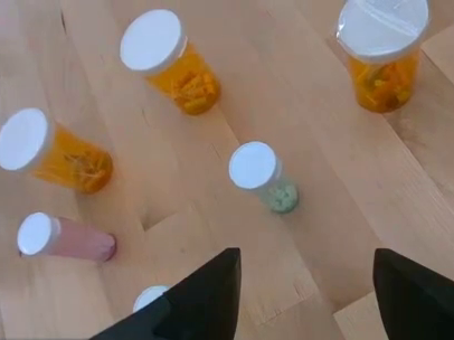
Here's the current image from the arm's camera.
Q1. To stop the round white cap near [38, 230] from being pushed sideways into the bottle near [257, 177], which side of the round white cap near [38, 230] should a stopper go on, left or right, as the camera sees it?
A1. right

Q2. Suppose you tipped the photo onto its side so its top edge faced right. Which of the bottle near [257, 177] or the round white cap near [38, 230] would sit nearer the left edge?
A2. the round white cap

Q3. Suppose the round white cap near [38, 230] moved straight down the image without any sideways drift. Would it end up in the left half of the frame?
A3. yes

